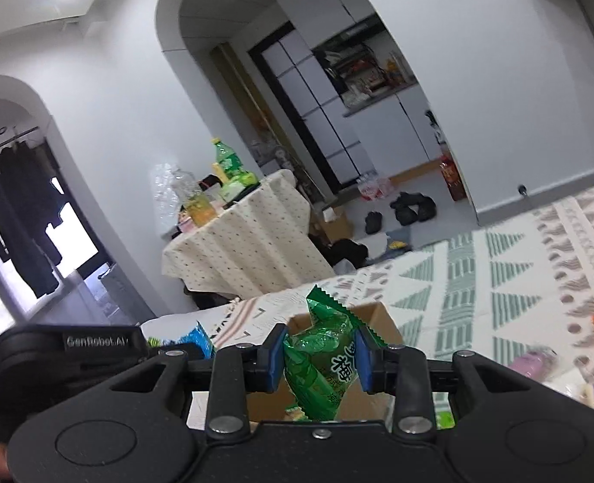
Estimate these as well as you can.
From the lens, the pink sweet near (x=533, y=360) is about 10 in away.
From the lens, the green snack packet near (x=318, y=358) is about 5 in away.
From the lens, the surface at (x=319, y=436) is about 2 in away.
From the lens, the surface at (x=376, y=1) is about 43 in away.
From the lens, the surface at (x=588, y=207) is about 14 in away.
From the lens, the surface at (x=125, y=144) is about 70 in away.
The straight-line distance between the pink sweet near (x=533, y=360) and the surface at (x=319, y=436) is 12 in.
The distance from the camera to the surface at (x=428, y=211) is 70 in.
